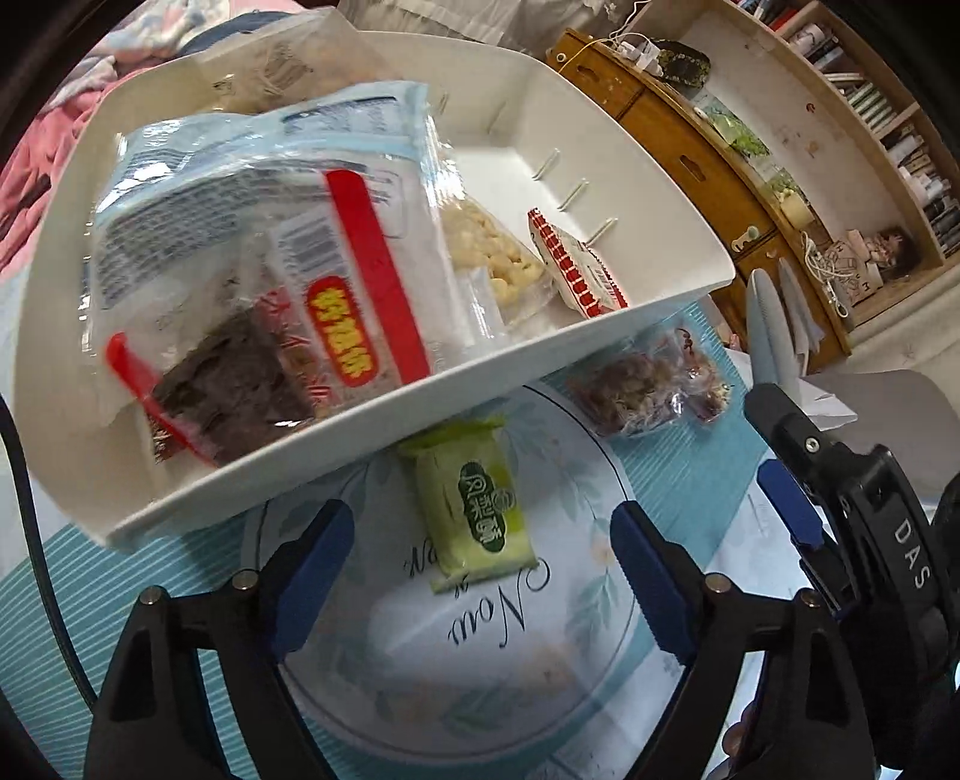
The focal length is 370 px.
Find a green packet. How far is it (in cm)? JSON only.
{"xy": [465, 486], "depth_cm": 14.3}
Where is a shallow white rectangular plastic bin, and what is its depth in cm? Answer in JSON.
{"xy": [508, 109], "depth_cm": 24.2}
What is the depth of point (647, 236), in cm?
21.2
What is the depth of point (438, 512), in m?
0.14
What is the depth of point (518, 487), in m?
0.17
